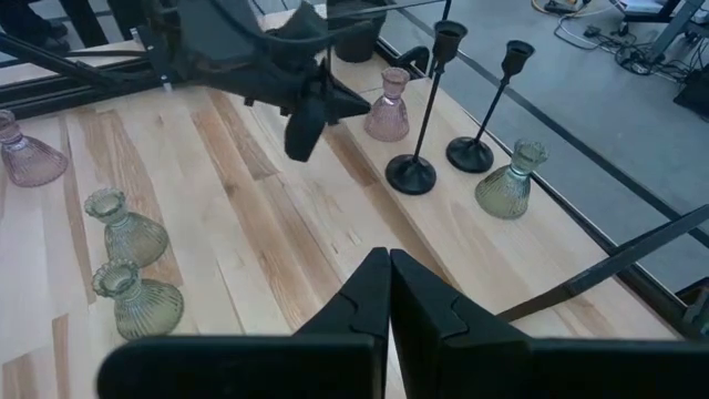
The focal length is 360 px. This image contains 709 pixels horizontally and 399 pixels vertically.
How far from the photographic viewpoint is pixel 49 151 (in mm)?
509

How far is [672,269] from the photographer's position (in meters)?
1.499

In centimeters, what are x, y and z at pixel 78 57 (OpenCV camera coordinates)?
(-53.3, -27.5, 68.2)

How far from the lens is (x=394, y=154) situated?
0.523 metres

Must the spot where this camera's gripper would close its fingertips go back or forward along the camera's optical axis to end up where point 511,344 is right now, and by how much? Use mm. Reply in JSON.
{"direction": "back", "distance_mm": 72}

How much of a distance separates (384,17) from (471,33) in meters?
2.351

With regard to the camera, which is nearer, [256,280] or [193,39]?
[193,39]

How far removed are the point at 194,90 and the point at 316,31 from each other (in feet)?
1.325

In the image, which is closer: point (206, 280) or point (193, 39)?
point (193, 39)

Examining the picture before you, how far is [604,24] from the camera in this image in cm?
289.3

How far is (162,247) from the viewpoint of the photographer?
0.449m

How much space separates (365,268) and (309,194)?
1.460ft

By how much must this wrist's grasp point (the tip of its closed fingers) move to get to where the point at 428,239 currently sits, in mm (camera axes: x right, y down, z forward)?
(78, 30, 327)

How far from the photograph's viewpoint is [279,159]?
1.855ft

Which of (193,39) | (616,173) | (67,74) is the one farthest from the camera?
(616,173)

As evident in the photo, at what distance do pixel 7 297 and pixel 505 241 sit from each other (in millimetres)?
583

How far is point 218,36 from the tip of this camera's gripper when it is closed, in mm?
280

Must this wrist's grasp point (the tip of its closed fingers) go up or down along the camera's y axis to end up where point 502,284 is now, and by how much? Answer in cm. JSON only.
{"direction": "down", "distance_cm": 7.7}

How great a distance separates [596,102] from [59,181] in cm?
268.5

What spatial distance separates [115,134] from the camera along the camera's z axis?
57.3 centimetres

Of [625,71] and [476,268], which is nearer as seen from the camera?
[476,268]

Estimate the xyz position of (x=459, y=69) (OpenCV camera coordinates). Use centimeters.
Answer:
(69.2, -87.2, 238.6)

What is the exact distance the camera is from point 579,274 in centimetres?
42.5

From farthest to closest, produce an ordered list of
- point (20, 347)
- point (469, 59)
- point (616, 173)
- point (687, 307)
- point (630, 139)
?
1. point (469, 59)
2. point (630, 139)
3. point (616, 173)
4. point (687, 307)
5. point (20, 347)

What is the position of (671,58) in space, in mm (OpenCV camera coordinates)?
(2320, -1040, 2609)

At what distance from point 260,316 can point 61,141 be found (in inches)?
17.43

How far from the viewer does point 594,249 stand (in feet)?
1.457
